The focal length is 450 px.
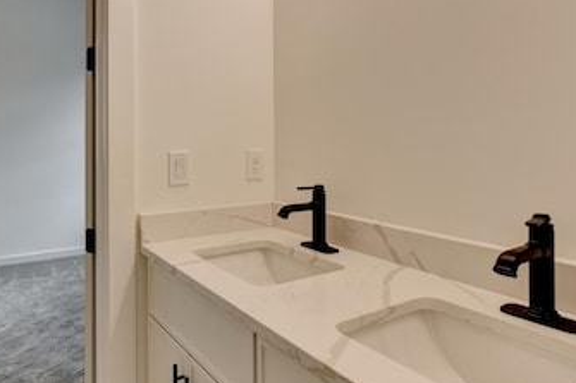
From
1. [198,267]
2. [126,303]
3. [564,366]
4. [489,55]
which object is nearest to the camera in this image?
[564,366]

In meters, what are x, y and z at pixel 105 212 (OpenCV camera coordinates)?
(-0.58, 0.06, 1.43)

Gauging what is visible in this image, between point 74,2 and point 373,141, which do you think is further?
point 74,2

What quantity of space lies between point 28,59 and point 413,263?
4111 millimetres

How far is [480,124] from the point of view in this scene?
1.09m

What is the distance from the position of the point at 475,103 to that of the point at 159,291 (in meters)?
1.07

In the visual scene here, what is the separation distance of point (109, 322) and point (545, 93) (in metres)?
1.38

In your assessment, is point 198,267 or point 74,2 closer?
point 198,267

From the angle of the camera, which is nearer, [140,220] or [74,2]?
[140,220]

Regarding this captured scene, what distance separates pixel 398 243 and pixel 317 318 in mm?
472

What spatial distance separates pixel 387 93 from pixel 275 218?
70 centimetres

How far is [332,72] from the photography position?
1473mm

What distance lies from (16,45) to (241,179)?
135 inches

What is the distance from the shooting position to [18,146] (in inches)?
159

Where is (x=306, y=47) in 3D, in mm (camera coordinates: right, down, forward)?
(67, -526, 1561)

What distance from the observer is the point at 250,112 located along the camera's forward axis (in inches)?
66.9

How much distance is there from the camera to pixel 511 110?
1.02 meters

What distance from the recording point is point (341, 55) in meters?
1.43

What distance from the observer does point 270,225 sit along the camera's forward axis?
177cm

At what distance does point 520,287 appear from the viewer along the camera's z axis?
3.37ft

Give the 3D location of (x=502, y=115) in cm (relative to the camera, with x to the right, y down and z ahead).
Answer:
(50, -18, 104)

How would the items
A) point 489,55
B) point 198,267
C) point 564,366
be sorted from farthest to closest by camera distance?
point 198,267, point 489,55, point 564,366

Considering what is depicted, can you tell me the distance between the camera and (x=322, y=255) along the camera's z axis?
4.56 ft
